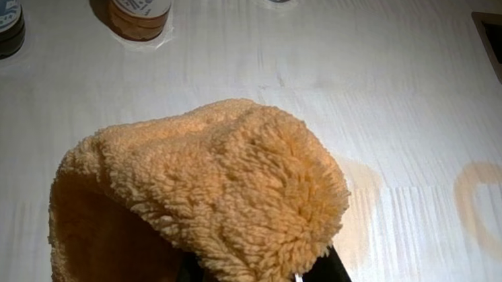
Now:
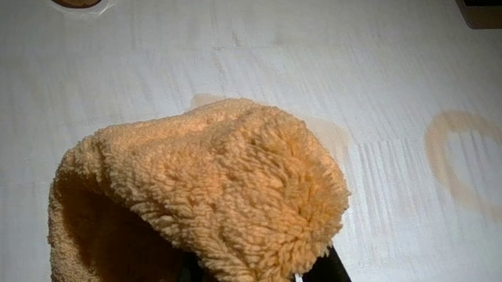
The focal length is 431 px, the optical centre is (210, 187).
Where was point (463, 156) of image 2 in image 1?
[491, 207]
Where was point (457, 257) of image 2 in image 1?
out of view
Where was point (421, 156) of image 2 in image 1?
[450, 203]
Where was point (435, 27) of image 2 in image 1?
[468, 81]
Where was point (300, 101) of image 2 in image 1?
[336, 142]
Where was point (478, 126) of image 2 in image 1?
out of view
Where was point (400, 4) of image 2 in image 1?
[435, 57]
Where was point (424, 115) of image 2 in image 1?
[454, 164]
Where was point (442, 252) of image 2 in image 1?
out of view
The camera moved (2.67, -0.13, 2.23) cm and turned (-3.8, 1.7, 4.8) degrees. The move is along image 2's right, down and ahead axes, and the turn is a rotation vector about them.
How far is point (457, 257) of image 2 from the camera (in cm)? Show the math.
In image 1: out of view, so can't triangulate
Estimated depth ≈ 46.6 cm
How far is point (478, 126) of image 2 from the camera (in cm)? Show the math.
In image 1: out of view, so can't triangulate
Estimated depth ≈ 53.7 cm
